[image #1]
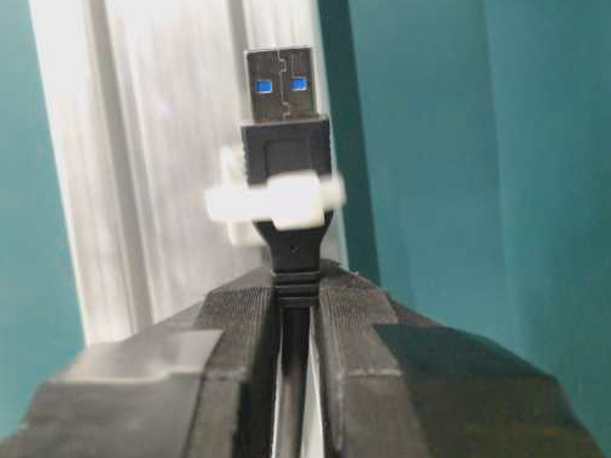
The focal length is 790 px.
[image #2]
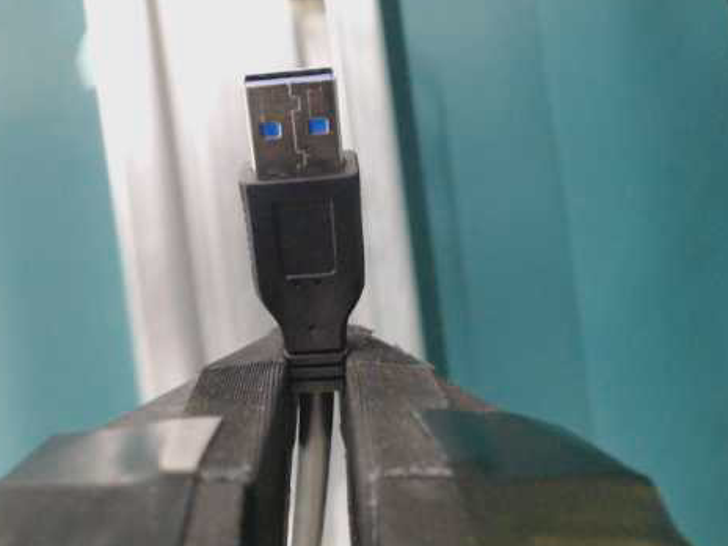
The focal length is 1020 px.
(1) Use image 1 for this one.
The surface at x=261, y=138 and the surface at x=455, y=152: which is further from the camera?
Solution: the surface at x=455, y=152
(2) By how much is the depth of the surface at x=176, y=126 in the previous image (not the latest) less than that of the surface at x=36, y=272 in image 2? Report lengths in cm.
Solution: 3.5 centimeters
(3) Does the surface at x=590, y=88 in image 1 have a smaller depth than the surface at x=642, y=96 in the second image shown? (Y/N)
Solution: Y
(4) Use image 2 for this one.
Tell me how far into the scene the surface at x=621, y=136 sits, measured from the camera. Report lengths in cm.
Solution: roughly 24.9 centimeters
